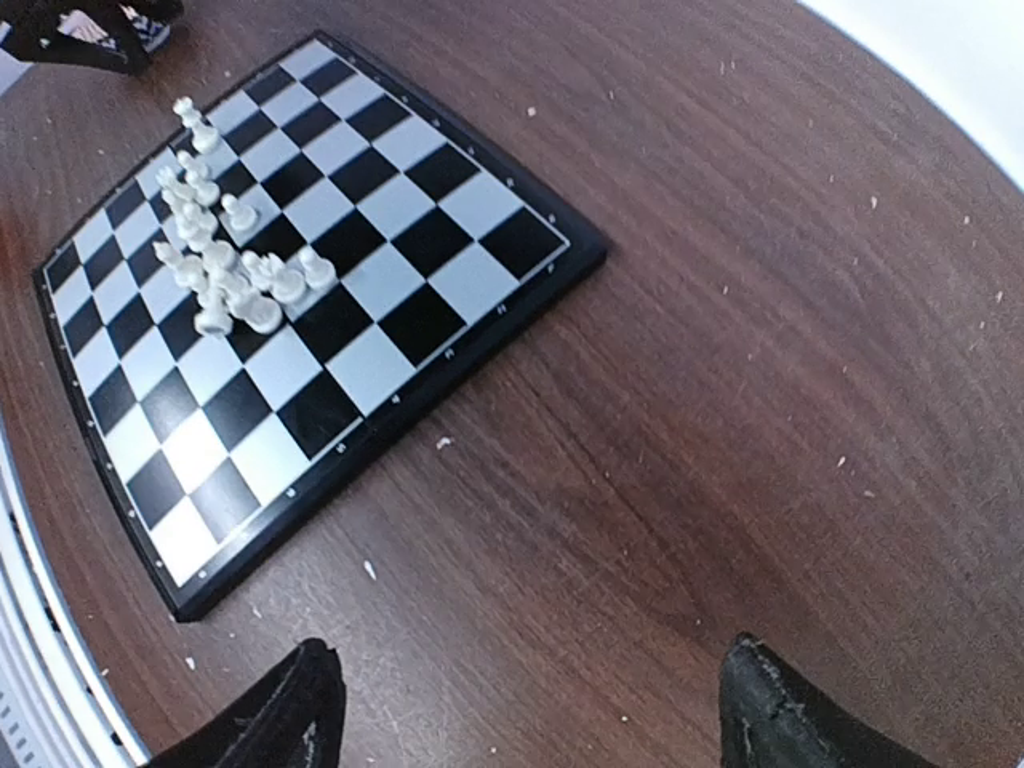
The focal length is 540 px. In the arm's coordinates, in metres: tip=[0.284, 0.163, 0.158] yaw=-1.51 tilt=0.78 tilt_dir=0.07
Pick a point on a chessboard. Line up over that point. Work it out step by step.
Chessboard: at (221, 439)
Going straight down, the gripper lands at: (533, 618)
Error right in the image ≈ -0.149 m
Error up in the image ≈ 0.078 m
Image right, in the arm's axes = (cos(yaw), sin(yaw)) = (cos(-1.51), sin(-1.51)) = (0.061, -0.998)
Image up, in the arm's axes = (-sin(yaw), cos(yaw)) = (0.998, 0.061)
Move = error right · image right + error up · image up = -0.149 · (0.061, -0.998) + 0.078 · (0.998, 0.061) = (0.069, 0.153) m
New position = tip + move = (0.284, 0.163) + (0.069, 0.153) = (0.353, 0.316) m
Length of the move = √(0.069² + 0.153²) = 0.168 m
Lined up already (within 0.02 m)? 0.168 ≥ 0.02, so no
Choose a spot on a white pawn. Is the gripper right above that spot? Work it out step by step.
White pawn: at (322, 272)
Going straight down, the gripper lands at: (533, 618)
Error right in the image ≈ -0.100 m
Error up in the image ≈ 0.158 m
Image right, in the arm's axes = (cos(yaw), sin(yaw)) = (cos(-1.51), sin(-1.51)) = (0.061, -0.998)
Image up, in the arm's axes = (-sin(yaw), cos(yaw)) = (0.998, 0.061)
Move = error right · image right + error up · image up = -0.100 · (0.061, -0.998) + 0.158 · (0.998, 0.061) = (0.152, 0.109) m
New position = tip + move = (0.284, 0.163) + (0.152, 0.109) = (0.436, 0.272) m
Length of the move = √(0.152² + 0.109²) = 0.187 m
Lined up (within 0.02 m)? 0.187 ≥ 0.02, so no
